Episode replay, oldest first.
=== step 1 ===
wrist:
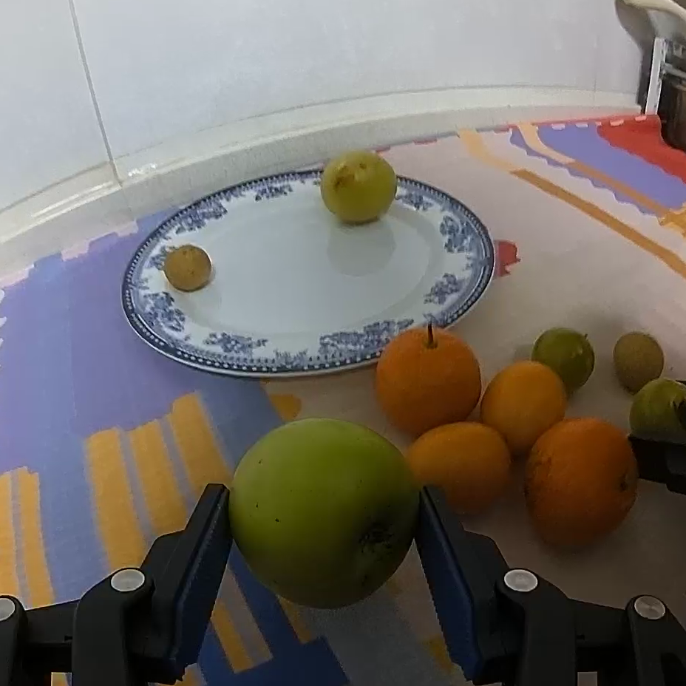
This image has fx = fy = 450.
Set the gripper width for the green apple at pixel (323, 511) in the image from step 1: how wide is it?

4.5 centimetres.

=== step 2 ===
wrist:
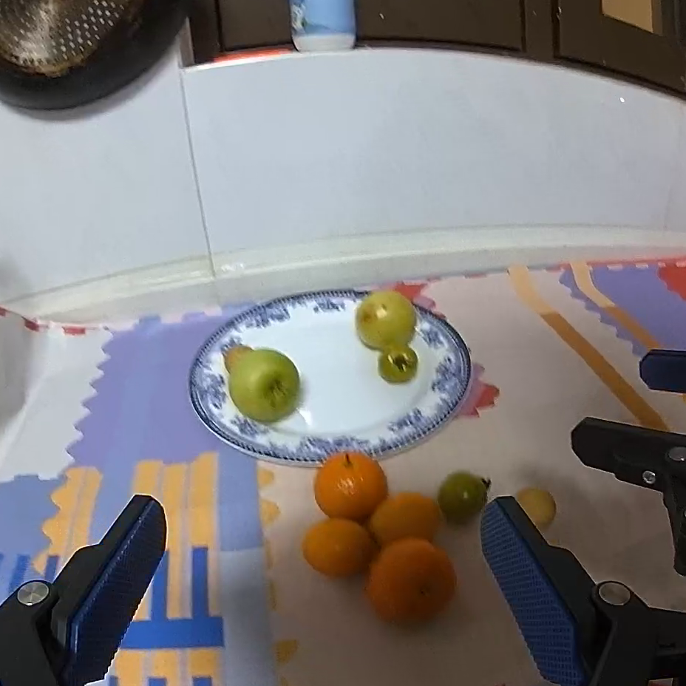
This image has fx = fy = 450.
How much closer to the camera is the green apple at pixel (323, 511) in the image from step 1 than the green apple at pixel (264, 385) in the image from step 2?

20.2 centimetres.

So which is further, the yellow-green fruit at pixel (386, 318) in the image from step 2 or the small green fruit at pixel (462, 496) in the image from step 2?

The yellow-green fruit.

